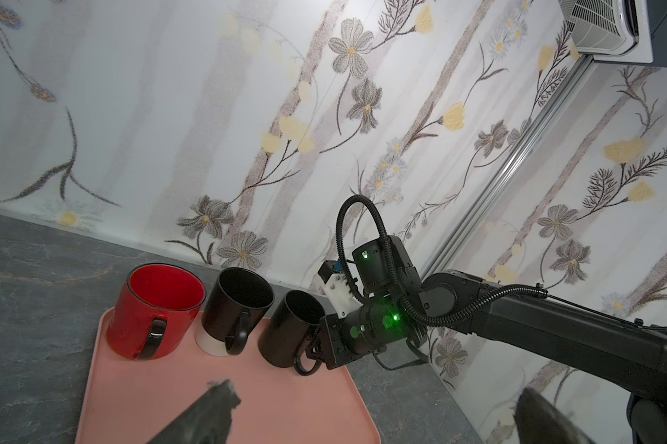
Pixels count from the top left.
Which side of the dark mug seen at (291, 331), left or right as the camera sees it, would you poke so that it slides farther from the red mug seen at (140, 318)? left
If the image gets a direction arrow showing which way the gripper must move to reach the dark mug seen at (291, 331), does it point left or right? left
